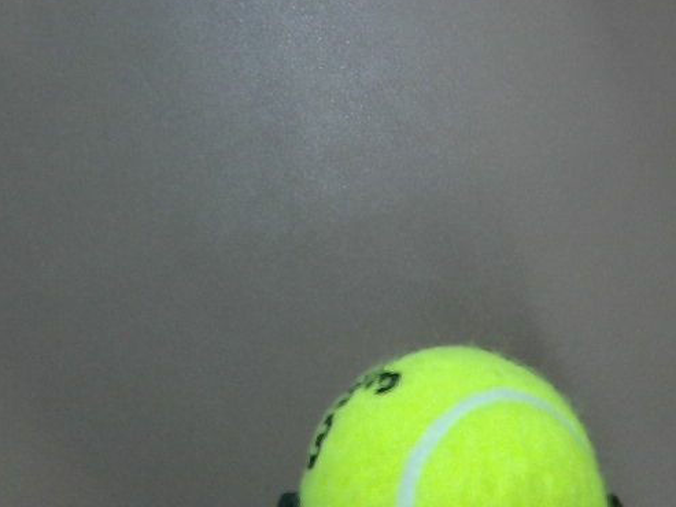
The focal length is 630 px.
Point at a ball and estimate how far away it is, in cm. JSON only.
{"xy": [443, 425], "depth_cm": 12.1}
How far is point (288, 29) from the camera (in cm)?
20.8
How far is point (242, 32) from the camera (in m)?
0.21
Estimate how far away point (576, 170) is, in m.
0.20
